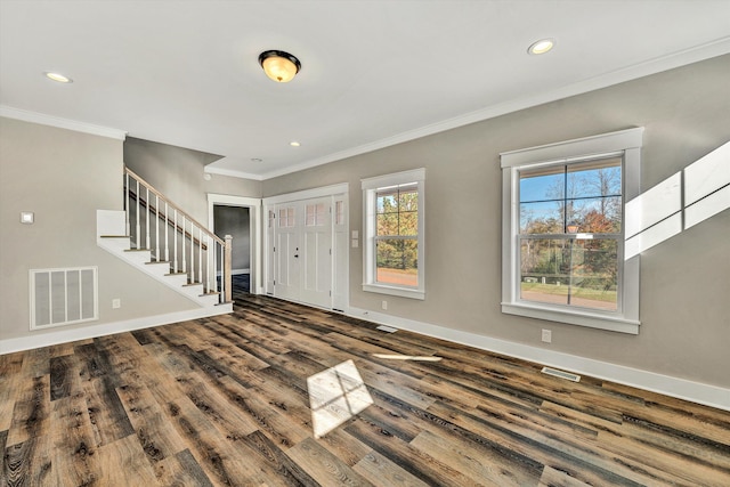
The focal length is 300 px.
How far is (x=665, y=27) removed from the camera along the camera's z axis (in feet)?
6.57

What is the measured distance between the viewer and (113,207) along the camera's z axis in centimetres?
391

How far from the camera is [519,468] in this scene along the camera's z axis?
1615 mm

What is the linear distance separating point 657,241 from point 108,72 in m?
4.80

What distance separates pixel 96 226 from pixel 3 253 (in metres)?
0.82

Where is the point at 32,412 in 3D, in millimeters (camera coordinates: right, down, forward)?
(-2381, 1209, 2115)

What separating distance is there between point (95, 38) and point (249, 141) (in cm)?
223

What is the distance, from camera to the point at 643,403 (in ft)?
7.38

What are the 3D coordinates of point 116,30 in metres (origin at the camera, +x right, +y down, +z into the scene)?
(-1.70, -1.46, 2.03)

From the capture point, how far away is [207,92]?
9.46 ft

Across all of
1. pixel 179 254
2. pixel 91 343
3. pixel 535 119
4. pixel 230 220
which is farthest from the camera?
pixel 230 220

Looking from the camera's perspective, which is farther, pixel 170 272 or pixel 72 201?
pixel 170 272

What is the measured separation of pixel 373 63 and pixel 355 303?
3346 millimetres

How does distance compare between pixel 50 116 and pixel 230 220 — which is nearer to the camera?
pixel 50 116

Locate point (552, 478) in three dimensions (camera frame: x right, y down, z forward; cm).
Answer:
(98, 123, 154)

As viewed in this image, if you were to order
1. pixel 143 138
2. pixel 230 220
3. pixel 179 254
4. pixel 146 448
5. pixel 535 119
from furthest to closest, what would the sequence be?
pixel 230 220 → pixel 179 254 → pixel 143 138 → pixel 535 119 → pixel 146 448

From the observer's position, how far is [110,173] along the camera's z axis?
3.88m

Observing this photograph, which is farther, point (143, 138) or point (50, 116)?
point (143, 138)

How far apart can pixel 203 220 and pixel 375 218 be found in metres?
3.31

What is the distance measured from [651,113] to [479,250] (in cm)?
181

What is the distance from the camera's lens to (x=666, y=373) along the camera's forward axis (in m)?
2.37

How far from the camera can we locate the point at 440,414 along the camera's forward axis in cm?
211

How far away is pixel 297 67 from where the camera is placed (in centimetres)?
241
